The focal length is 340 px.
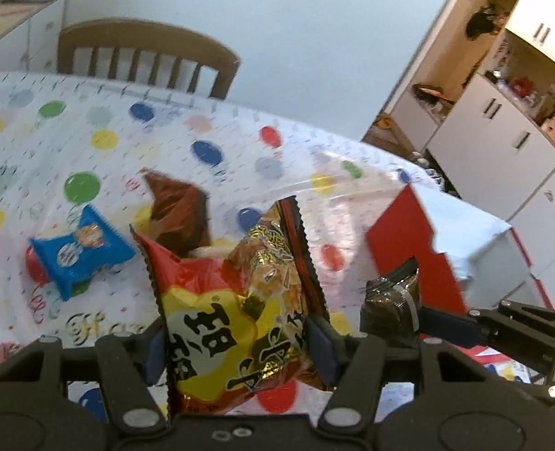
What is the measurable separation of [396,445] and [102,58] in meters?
0.902

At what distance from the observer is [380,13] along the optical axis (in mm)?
1025

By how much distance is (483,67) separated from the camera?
2.012 metres

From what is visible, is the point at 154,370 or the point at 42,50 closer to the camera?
the point at 154,370

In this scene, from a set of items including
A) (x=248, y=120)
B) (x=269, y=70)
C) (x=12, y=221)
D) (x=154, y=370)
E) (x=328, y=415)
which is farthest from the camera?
(x=269, y=70)

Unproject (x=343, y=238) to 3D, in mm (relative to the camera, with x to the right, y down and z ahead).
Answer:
(88, 17, 448)

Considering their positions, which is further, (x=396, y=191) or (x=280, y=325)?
(x=396, y=191)

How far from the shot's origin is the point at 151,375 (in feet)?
0.305

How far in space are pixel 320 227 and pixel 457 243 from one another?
256 mm

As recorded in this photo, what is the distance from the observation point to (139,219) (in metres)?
0.337

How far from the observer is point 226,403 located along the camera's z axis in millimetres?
119

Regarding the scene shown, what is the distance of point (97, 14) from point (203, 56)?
1.675ft

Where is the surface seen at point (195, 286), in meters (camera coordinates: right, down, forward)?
(-0.031, 0.023, 0.127)

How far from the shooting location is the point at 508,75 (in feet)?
6.528

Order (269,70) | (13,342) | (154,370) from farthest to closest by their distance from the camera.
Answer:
(269,70) → (13,342) → (154,370)

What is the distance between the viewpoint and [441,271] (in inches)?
13.04

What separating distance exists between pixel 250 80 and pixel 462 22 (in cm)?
239.8

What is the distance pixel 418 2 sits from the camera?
988mm

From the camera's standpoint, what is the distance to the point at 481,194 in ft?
6.605

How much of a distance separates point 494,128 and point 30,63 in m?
2.478

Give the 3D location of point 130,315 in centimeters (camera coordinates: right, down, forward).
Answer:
(-12.4, 7.6, 26.6)

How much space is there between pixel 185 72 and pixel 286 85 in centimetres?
52.9

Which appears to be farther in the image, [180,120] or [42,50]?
[42,50]
